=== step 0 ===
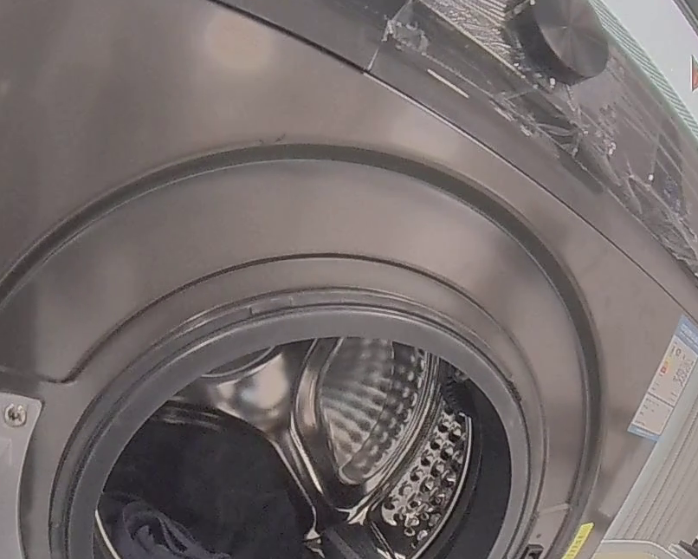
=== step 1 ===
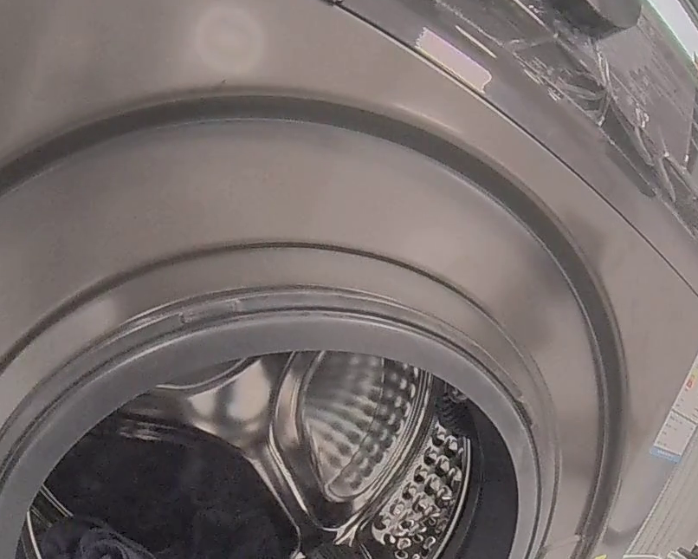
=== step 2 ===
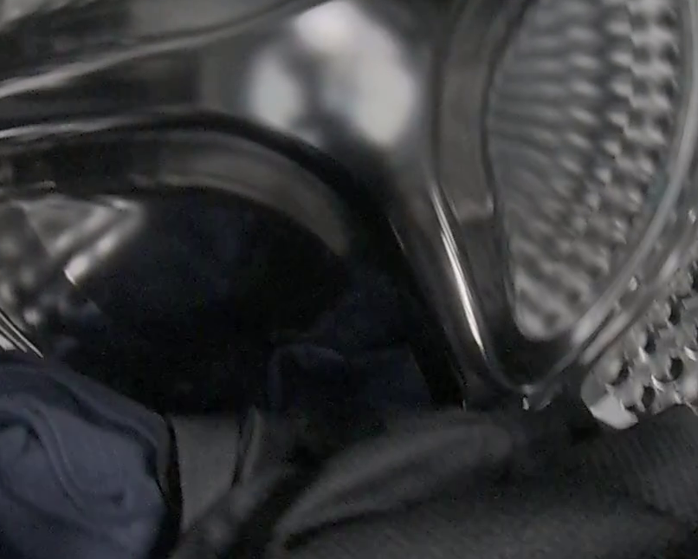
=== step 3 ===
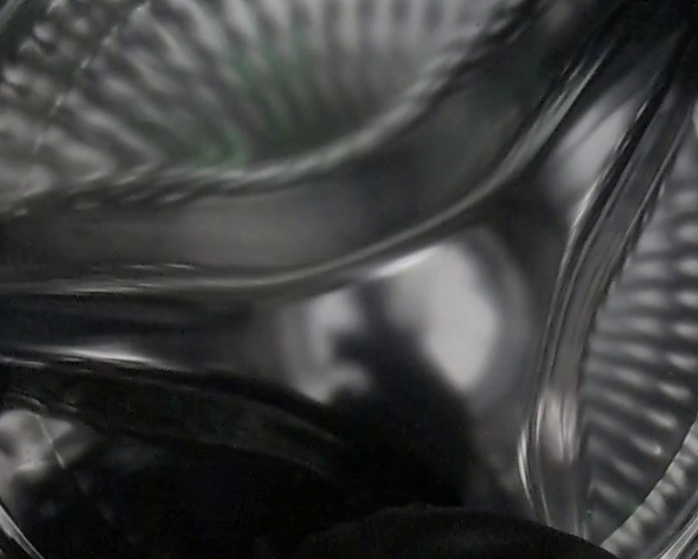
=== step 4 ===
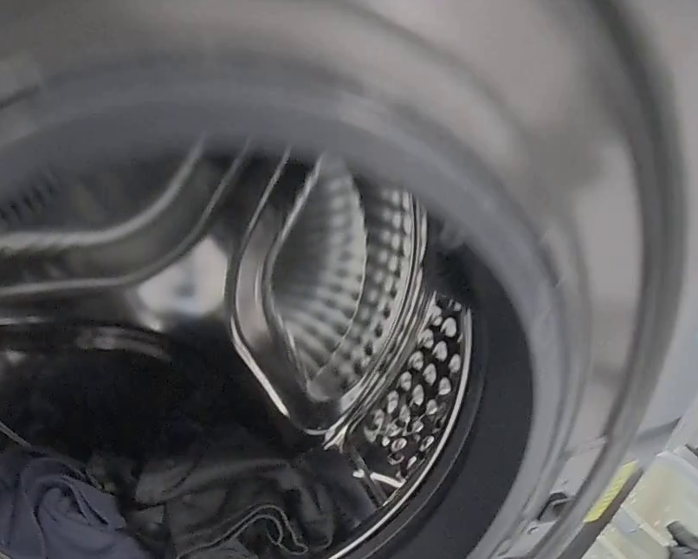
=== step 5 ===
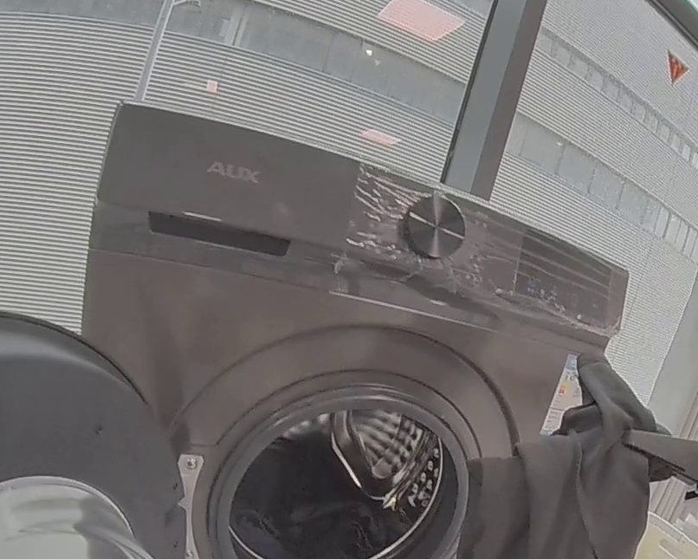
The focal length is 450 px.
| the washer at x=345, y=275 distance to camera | 423 millimeters |
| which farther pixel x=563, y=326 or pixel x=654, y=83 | pixel x=654, y=83 |
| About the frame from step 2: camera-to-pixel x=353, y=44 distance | 202 millimeters |
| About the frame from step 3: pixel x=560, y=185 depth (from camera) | 165 millimeters |
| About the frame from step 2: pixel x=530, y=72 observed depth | 229 millimeters |
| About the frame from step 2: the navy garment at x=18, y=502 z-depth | 105 millimeters |
